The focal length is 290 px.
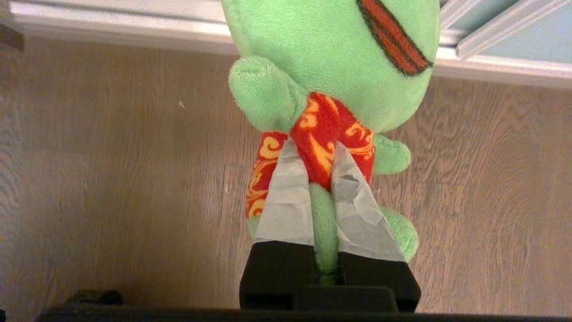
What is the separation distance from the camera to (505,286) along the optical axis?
0.63m

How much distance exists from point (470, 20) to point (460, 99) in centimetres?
19.2

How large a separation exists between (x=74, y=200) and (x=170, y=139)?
0.772 feet

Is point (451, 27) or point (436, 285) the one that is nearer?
point (451, 27)

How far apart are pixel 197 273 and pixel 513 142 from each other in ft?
2.43

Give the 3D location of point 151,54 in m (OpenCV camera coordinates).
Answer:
(-0.283, -0.223, 0.591)

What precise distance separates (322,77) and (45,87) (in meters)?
0.69

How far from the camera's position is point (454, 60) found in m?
0.54

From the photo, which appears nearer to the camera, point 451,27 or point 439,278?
point 451,27

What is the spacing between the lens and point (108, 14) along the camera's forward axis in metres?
0.52

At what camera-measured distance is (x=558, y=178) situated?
0.63m

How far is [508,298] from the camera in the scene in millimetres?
635

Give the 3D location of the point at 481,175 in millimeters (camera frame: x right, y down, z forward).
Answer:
(425, 30, 627)

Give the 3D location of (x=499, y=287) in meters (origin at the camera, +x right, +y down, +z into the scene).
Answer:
(0.471, 0.279, 0.634)

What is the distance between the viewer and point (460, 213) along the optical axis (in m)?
0.63

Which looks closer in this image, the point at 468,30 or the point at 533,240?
the point at 468,30

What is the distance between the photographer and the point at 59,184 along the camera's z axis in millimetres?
588

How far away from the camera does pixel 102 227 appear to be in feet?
1.94

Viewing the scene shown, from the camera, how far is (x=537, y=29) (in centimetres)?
41.1

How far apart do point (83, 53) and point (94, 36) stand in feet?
0.17

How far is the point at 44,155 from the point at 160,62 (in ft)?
1.01
